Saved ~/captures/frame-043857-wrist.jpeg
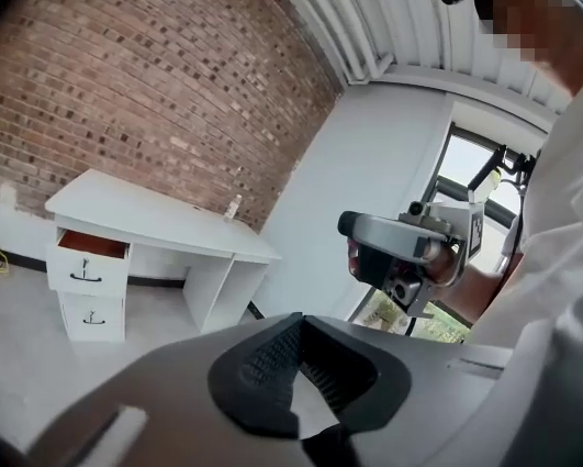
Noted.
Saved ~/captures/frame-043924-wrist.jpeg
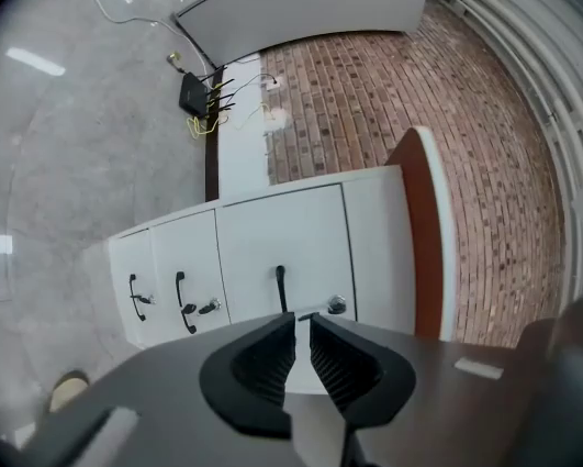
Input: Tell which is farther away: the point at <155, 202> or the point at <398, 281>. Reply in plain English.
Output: The point at <155, 202> is the farther one.
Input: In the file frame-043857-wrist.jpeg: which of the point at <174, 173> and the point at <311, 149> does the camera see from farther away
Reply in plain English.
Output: The farther one is the point at <311, 149>.
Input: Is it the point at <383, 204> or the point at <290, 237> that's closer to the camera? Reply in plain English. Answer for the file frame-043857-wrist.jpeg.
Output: The point at <383, 204> is closer to the camera.
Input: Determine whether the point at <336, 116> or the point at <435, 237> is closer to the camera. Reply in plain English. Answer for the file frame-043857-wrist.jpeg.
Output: The point at <435, 237>.
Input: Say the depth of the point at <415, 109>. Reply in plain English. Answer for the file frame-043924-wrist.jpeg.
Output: Estimated at 2 feet.
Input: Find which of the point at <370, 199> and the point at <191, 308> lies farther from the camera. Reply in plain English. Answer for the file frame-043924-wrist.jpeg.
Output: The point at <191, 308>, it's more distant.
